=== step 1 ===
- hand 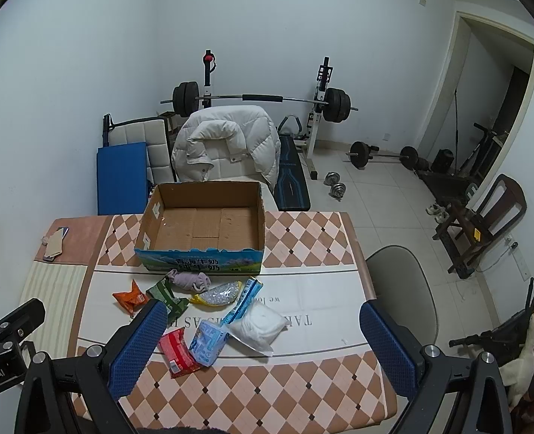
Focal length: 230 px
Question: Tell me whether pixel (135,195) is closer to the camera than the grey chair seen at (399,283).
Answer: No

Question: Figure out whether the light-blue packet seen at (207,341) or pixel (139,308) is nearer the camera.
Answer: The light-blue packet seen at (207,341)

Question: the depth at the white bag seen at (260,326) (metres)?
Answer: Approximately 0.44 m

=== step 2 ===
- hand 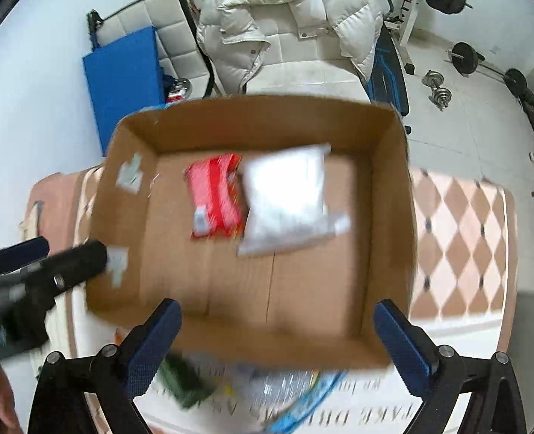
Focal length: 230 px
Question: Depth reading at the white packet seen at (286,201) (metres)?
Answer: Approximately 0.28 m

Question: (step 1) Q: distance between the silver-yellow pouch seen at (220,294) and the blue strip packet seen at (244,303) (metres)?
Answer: Approximately 0.06 m

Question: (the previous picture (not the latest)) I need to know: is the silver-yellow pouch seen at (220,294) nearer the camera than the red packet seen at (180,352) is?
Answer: No

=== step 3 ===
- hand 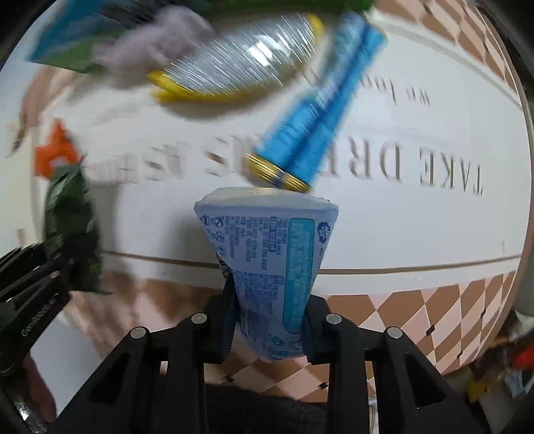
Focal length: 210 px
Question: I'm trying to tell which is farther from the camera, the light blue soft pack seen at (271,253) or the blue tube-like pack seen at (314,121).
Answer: The blue tube-like pack

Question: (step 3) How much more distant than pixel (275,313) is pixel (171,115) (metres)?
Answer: Approximately 0.07 m

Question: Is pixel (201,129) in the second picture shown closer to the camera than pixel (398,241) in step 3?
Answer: No

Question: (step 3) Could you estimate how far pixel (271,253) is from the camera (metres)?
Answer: Approximately 0.08 m

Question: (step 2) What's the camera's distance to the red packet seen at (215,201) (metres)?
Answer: Approximately 0.31 m

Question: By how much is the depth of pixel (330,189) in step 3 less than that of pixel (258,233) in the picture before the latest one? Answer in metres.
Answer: 0.12 m

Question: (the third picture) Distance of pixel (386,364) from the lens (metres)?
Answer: Approximately 0.05 m

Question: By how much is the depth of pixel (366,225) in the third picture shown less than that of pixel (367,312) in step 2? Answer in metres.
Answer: 0.10 m

